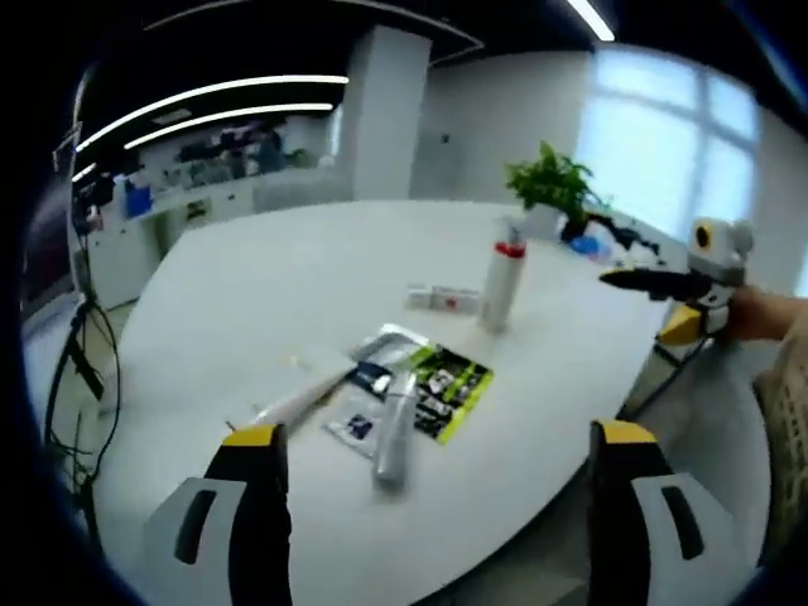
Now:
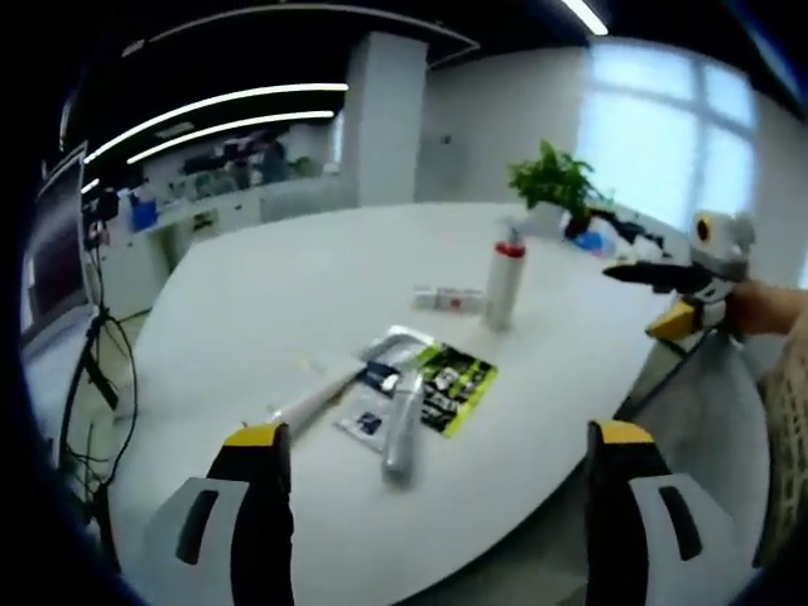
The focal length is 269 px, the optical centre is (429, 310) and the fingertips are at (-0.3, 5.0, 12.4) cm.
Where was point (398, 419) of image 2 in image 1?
[389, 423]
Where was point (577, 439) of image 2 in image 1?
[576, 444]
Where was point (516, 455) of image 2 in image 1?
[513, 461]
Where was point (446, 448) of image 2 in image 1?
[440, 455]
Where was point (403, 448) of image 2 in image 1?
[395, 455]
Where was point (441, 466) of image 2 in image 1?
[434, 473]
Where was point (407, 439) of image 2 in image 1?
[399, 445]
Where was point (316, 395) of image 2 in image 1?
[304, 394]
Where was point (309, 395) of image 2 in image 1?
[298, 394]
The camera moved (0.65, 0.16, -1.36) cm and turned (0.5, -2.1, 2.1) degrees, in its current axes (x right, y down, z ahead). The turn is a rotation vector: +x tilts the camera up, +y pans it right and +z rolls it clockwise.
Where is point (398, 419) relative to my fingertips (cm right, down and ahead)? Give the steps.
Same point in image 1: (389, 423)
Lens distortion: small
With the camera's turn undone = (389, 423) rotated by (-0.5, 2.1, -2.1) degrees = (403, 426)
Parallax in y = 426 - 419 = 7 px, too small to triangulate
Depth ≈ 22.6 cm
Right of the camera ≈ -2.8 cm
Down from the camera ≈ 9.7 cm
Offset = (right, down, depth) - fingertips = (-2.8, 9.7, 22.6) - (-0.3, 5.0, 12.4) = (-2.5, 4.7, 10.2) cm
Is that point where the fingertips would close? no
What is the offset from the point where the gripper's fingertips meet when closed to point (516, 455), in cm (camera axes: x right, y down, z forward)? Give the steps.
Same point in image 1: (513, 461)
Lens distortion: noticeable, but triangulation still works here
With the camera's turn undone = (513, 461) rotated by (-0.5, 2.1, -2.1) degrees = (530, 463)
Parallax in x = 530 - 516 = 14 px
Pixels from centre = 530 - 429 = 101 px
Depth = (focal length * move right - pixels from centre * move ahead) / parallax = (269 * 0.65 - 101 * (-1.36)) / 14 = (174.85 - (-137.36)) / 14 = 312.21 / 14 = 22.3 cm
Right of the camera ≈ 8.5 cm
Down from the camera ≈ 14.0 cm
Offset = (right, down, depth) - fingertips = (8.5, 14.0, 22.3) - (-0.3, 5.0, 12.4) = (8.8, 9.0, 9.9) cm
Is that point where the fingertips would close? no
